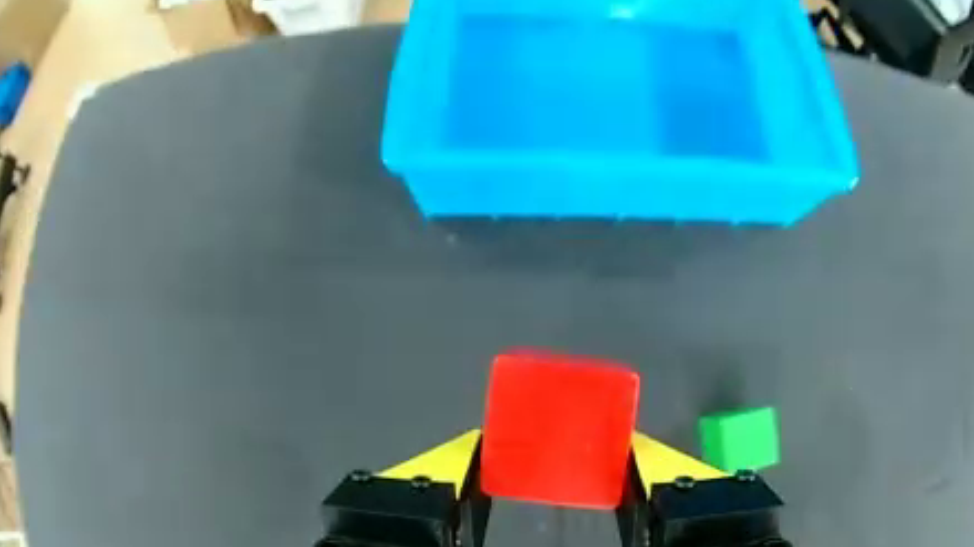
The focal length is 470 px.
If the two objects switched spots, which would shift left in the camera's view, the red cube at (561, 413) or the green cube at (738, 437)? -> The green cube
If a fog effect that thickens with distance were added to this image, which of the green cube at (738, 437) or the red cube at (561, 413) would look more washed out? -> The green cube
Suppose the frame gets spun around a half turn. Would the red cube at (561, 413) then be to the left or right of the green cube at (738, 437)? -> Right
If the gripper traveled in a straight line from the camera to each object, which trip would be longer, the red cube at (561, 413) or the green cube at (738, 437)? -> The green cube
